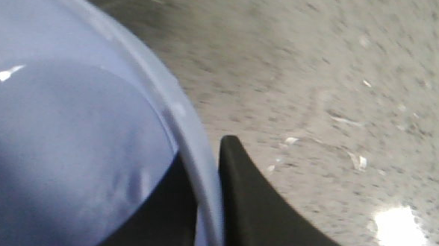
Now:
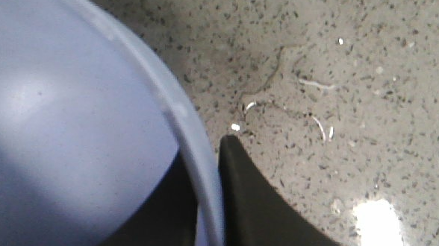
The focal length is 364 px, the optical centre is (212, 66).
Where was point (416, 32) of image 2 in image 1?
[432, 73]
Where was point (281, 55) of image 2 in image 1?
[315, 96]
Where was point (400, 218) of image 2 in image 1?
[426, 236]
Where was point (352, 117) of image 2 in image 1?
[379, 149]
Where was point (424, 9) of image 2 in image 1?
[438, 53]
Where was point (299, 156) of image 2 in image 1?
[334, 184]
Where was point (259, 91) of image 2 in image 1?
[297, 127]
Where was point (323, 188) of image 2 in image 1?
[358, 211]
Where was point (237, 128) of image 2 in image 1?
[279, 160]
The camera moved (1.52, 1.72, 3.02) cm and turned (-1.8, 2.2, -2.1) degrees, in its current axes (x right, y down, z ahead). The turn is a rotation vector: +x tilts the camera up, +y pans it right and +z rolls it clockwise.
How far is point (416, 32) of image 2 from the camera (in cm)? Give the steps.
Match in image 1: (432, 73)
Lens distortion: small
With the camera's turn undone = (432, 73) rotated by (1.8, -2.2, 2.1) degrees = (413, 69)
Parallax in y = 69 - 32 = 37 px
Pixels from centre = 69 - 66 = 3 px
Depth = (focal length · move down - pixels from centre · move ahead) / parallax = (364 · 1.72 - 3 · 3.02) / 37 = (626.08 - 9.06) / 37 = 617.02 / 37 = 16.7 cm
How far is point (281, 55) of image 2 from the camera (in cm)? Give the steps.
Match in image 1: (315, 96)
Lens distortion: small
With the camera's turn undone = (315, 96) rotated by (1.8, -2.2, 2.1) degrees = (299, 88)
Parallax in y = 88 - 55 = 33 px
Pixels from centre = 88 - 66 = 22 px
Depth = (focal length · move down - pixels from centre · move ahead) / parallax = (364 · 1.72 - 22 · 3.02) / 33 = (626.08 - 66.44) / 33 = 559.64 / 33 = 17.0 cm
